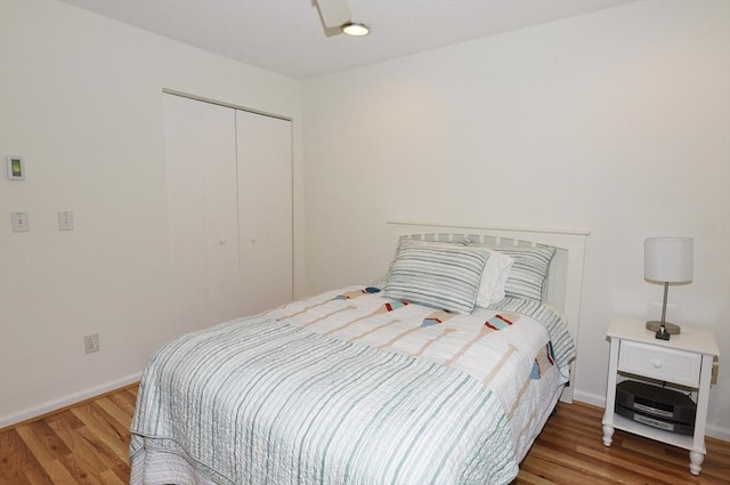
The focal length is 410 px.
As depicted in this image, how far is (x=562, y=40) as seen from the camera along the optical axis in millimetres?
2406

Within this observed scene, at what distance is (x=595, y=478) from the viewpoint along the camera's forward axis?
1.83m

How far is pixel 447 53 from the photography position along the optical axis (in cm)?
285

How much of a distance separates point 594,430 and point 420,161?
202 centimetres

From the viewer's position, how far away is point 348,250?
3.56 metres

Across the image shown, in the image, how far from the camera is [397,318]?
2.06 m

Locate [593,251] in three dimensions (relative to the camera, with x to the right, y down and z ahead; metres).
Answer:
(1.36, 0.05, 2.41)

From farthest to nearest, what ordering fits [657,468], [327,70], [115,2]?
[327,70]
[115,2]
[657,468]

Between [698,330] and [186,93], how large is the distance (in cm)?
344

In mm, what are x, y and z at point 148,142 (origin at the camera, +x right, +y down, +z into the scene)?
(-1442, -670, 2711)

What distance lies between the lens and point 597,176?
7.75 ft

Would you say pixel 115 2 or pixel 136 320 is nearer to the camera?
pixel 115 2

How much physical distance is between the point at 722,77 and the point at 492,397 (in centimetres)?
200

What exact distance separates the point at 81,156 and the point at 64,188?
0.70ft

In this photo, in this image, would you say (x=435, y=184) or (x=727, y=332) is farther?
(x=435, y=184)

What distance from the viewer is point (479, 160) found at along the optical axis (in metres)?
2.77

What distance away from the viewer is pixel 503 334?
182 cm

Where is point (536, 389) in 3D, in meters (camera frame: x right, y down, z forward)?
(0.75, 0.64, 1.78)

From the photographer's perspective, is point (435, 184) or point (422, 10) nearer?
point (422, 10)

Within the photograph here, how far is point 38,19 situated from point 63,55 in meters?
0.19

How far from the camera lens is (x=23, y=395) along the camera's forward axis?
2.28 meters

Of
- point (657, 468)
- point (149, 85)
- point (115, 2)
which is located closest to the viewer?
point (657, 468)

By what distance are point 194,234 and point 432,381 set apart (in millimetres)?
2310
